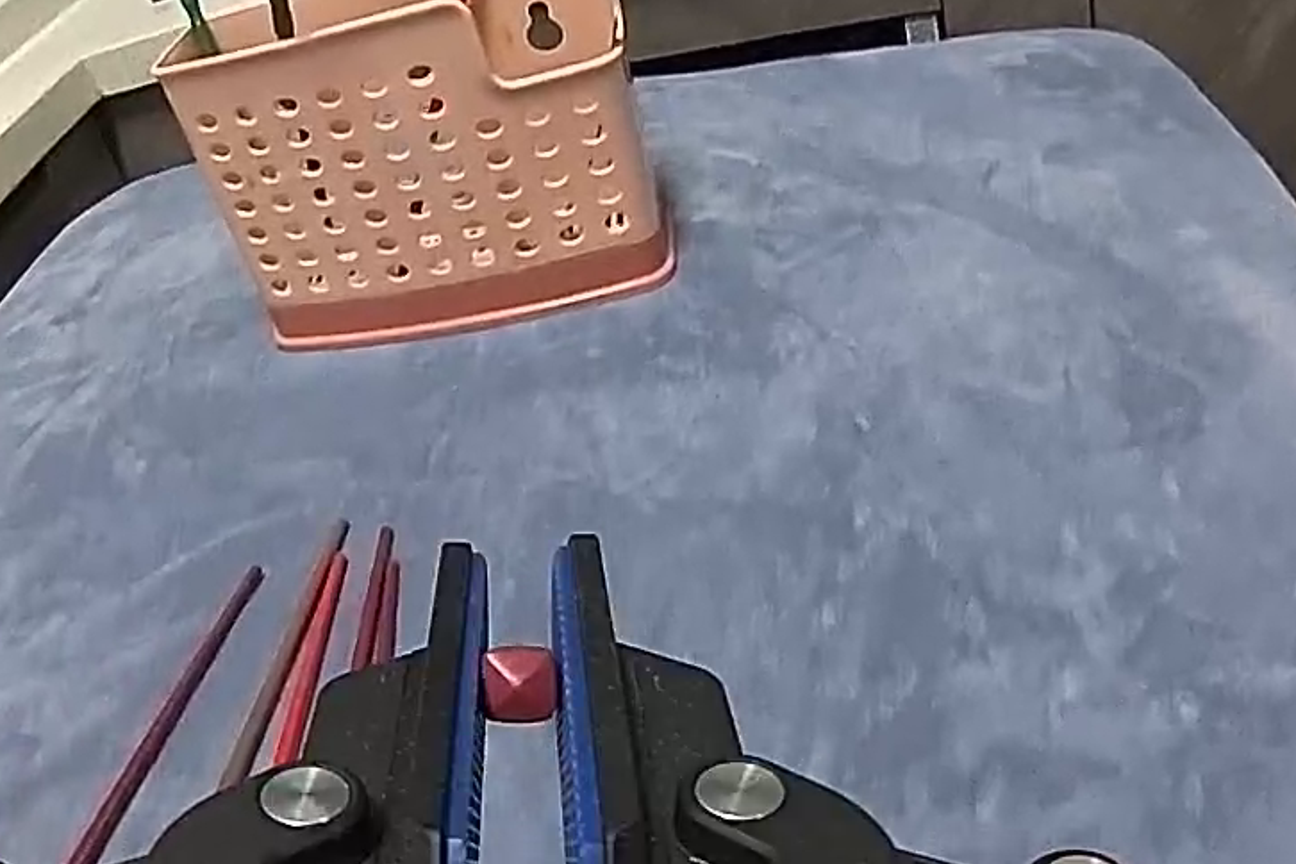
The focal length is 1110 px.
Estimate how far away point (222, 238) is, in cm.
61.7
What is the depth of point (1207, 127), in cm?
44.3
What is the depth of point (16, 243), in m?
0.76
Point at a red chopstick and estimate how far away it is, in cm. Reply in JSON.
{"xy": [174, 707], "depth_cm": 33.7}
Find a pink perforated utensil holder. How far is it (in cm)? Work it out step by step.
Location: (411, 166)
Opposite edges: (217, 198), (632, 101)
Size in pixels = sqrt((632 - 217)^2 + (198 - 101)^2) = 426 px
Real size ≈ 17.8 cm
Depth = focal length * real size / size in pixels = 1110 * 17.8 / 426 = 46.4 cm
